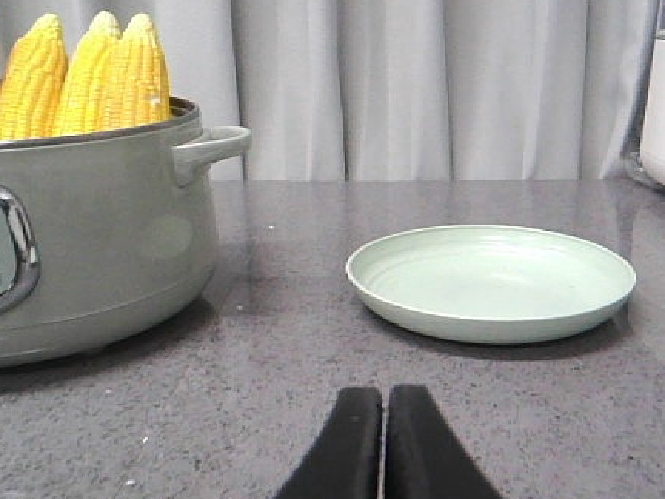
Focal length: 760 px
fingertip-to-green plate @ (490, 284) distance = 0.445 m
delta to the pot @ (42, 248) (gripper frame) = left by 0.179 m / down by 0.072 m / forward by 0.280 m
